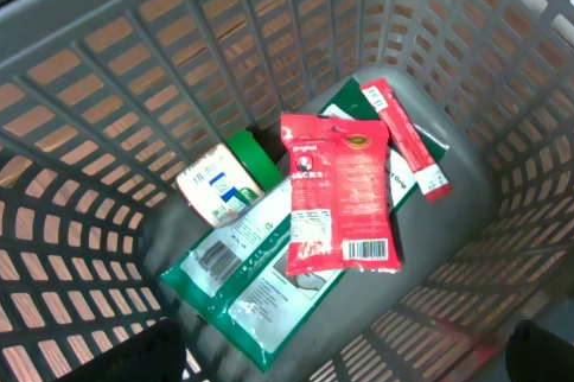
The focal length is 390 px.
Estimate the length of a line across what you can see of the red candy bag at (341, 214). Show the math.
Actual span ≈ 15.8 cm
Edge pixels: (338, 119), (343, 269)
Span in the image = √((343 − 338)² + (269 − 119)²) = 150 px
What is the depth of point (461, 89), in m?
0.383
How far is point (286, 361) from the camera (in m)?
0.372
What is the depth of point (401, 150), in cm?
42.1
